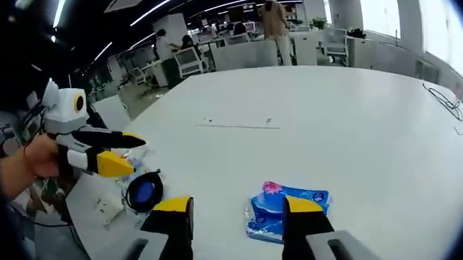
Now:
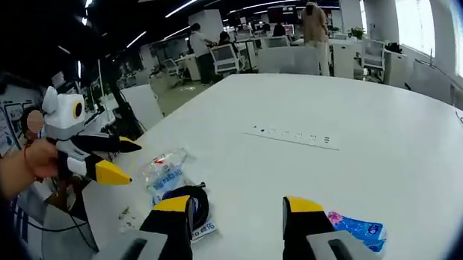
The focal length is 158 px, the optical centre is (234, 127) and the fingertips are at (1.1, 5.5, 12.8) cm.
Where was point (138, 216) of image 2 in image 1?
[109, 203]
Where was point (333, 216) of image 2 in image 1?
[271, 186]
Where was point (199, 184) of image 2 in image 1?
[154, 171]
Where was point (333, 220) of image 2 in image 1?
[272, 189]
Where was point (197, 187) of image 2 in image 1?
[153, 173]
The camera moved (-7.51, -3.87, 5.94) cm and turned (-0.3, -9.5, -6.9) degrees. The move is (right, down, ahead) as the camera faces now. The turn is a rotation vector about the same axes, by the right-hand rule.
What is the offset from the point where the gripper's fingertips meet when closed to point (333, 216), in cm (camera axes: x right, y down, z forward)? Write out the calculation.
Match in image 1: (271, 186)
Lens distortion: too large to triangulate
Estimated depth ≈ 20.4 cm
Right of the camera ≈ 17.6 cm
Down from the camera ≈ 15.8 cm
From the fingertips = (right, down, depth) − fingertips = (17.6, 15.8, 20.4) − (1.1, 5.5, 12.8) = (16.5, 10.3, 7.6) cm
Would the fingertips close on that exact spot? no
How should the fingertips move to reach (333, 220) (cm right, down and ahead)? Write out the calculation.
Match in image 1: (272, 189)
Lens distortion: too large to triangulate
Estimated depth ≈ 20.0 cm
Right of the camera ≈ 17.5 cm
Down from the camera ≈ 16.4 cm
From the fingertips = (right, down, depth) − fingertips = (17.5, 16.4, 20.0) − (1.1, 5.5, 12.8) = (16.4, 10.9, 7.2) cm
Would the fingertips close on that exact spot? no
